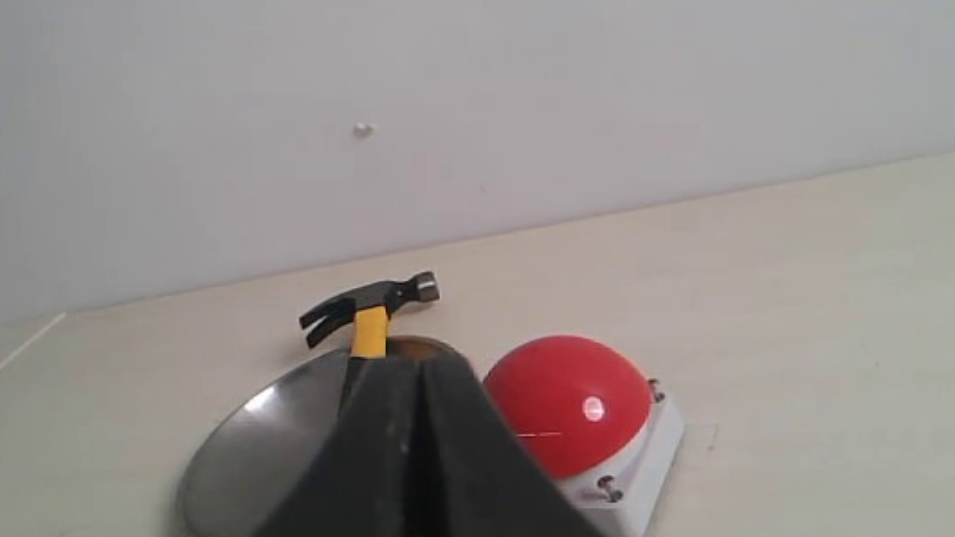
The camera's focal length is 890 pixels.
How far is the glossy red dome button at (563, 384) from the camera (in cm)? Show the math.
Physical span ≈ 6.5 cm
Edges: (530, 343), (617, 451)
Apparent span = √((617 - 530)² + (451 - 343)²) = 139 px
Distance from the camera = focal length · physical span / apparent span = 890 · 6.5 / 139 = 41.6 cm
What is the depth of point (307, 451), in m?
0.566
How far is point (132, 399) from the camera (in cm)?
76.6
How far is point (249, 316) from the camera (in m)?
0.825
